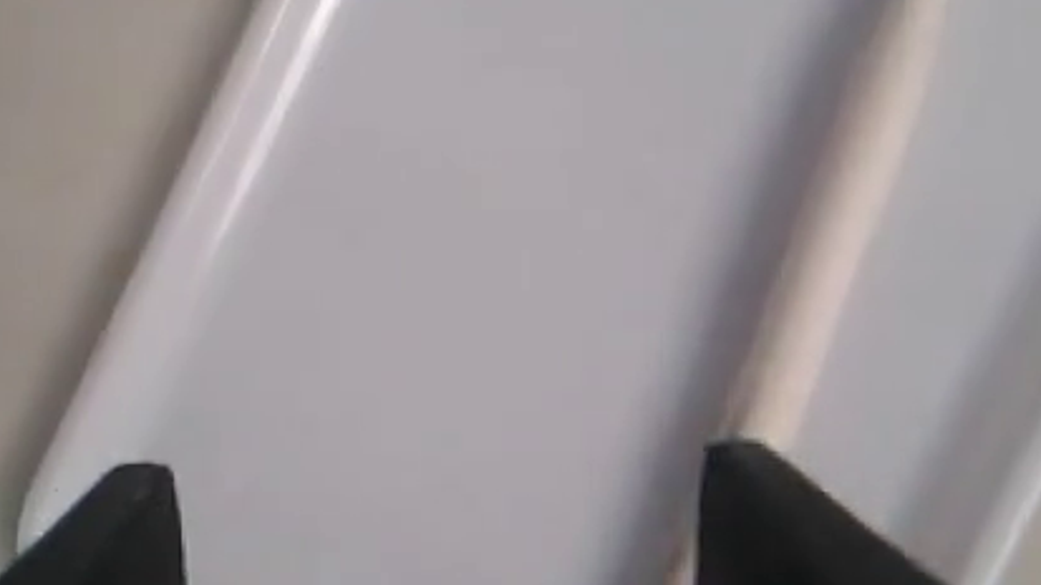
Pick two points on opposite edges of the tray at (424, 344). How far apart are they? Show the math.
Real size ≈ 19.8 cm
Edges: (205, 126), (1032, 507)
Size in the image = sqrt((1032 - 205)^2 + (507 - 126)^2) = 911 px
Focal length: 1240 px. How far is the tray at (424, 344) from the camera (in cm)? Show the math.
Distance = focal length * real size / size in the image = 1240 * 19.8 / 911 = 27.0 cm
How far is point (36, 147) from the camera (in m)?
0.330
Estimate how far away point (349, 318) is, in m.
0.296
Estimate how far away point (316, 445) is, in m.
0.296
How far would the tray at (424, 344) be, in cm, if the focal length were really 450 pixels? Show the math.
Distance = focal length * real size / size in the image = 450 * 19.8 / 911 = 9.8 cm
